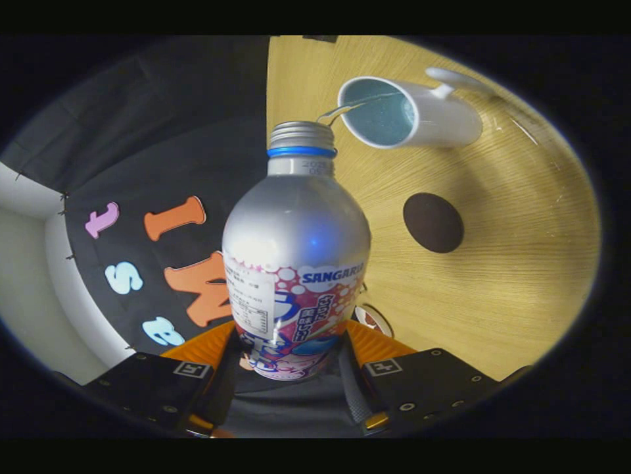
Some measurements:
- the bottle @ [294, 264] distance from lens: 6.9 centimeters.
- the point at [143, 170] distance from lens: 63.3 centimeters.
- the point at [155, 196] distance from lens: 66.0 centimeters.
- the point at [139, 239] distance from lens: 64.3 centimeters.
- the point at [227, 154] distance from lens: 73.6 centimeters.
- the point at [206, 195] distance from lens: 72.2 centimeters.
